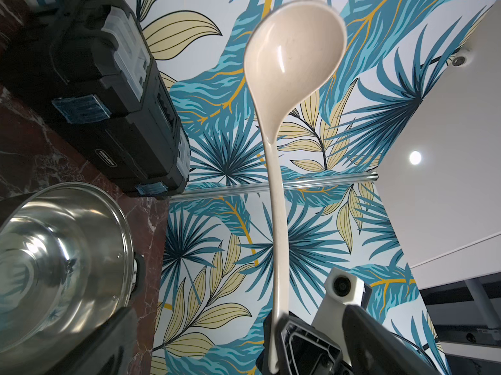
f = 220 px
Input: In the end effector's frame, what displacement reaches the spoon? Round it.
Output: Move 2 inches right, 4 inches up and 5 inches forward.
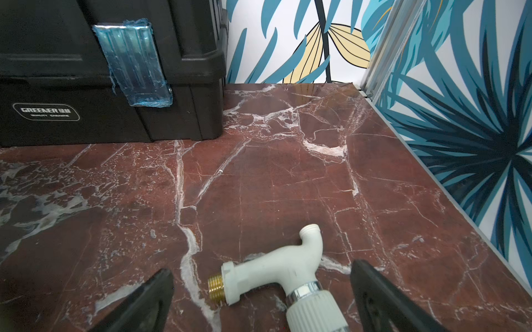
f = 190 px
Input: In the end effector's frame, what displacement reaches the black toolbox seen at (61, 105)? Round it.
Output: Move 9 inches left, 2 inches up and 6 inches forward.
